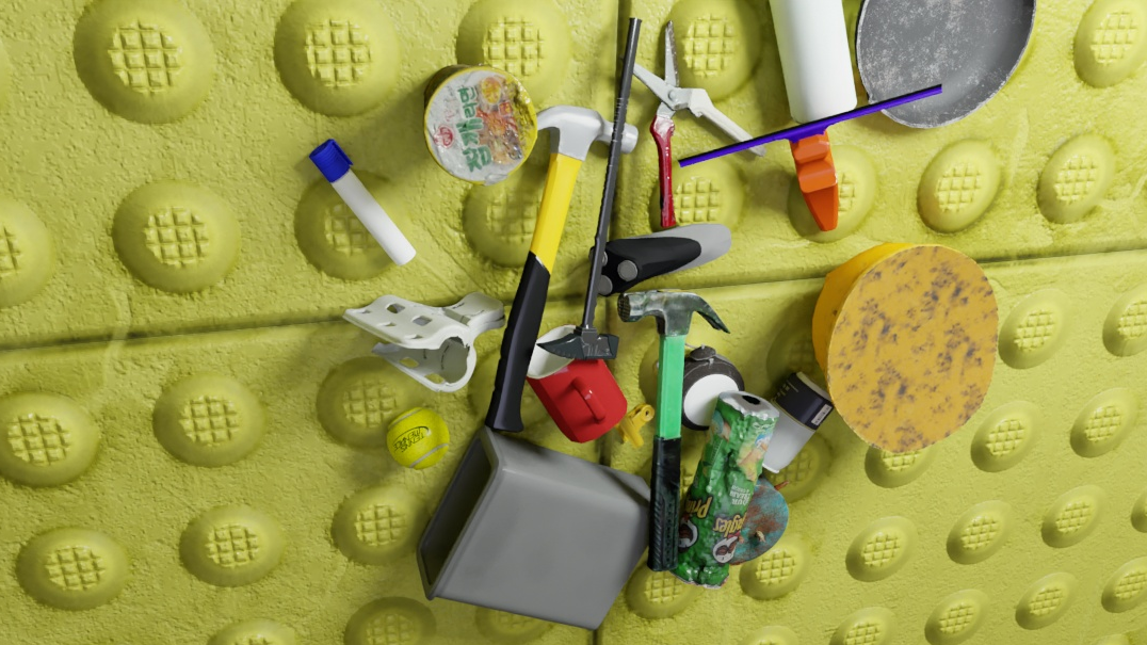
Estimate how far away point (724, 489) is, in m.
1.075
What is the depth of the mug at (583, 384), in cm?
103.7
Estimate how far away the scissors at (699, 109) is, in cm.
97.9
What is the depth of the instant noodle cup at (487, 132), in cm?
87.4
